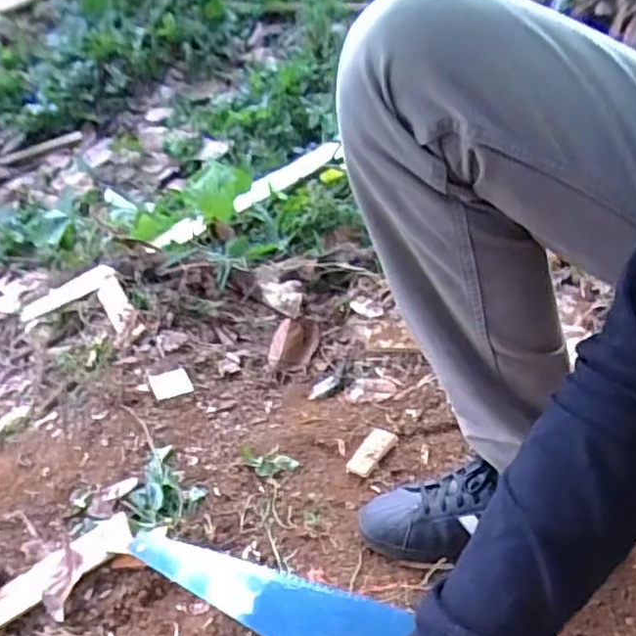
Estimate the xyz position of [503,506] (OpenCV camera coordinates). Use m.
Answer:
(0.103, 0.105, 0.341)

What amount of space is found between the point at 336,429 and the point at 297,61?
165.2cm

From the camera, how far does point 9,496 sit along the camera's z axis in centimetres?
88.5

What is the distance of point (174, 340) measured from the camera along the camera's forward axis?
111.4 cm

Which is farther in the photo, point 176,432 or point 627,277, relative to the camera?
point 176,432

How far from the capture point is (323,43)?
224.2 cm

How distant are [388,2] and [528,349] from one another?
271mm

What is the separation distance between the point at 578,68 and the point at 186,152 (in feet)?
5.129

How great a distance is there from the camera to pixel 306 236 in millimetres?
1243

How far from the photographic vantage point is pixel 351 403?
35.22 inches

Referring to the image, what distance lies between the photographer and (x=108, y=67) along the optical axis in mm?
2139

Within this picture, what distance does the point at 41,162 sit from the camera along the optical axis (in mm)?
1889

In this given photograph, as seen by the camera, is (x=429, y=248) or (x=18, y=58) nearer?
(x=429, y=248)

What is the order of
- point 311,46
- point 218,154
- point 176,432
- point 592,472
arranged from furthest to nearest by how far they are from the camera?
point 311,46, point 218,154, point 176,432, point 592,472

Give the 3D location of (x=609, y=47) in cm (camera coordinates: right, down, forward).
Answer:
(18.0, -16.5, 41.9)

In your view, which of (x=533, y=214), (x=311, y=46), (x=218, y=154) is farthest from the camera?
(x=311, y=46)

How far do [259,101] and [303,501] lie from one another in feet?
4.785

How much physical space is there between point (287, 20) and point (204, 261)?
1740 mm

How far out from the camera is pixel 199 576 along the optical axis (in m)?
0.621

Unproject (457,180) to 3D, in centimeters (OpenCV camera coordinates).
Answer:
(9.1, -8.7, 42.9)

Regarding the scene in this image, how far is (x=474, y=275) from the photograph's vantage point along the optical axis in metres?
0.473

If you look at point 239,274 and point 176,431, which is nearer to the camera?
point 176,431

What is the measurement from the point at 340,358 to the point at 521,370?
0.496 metres
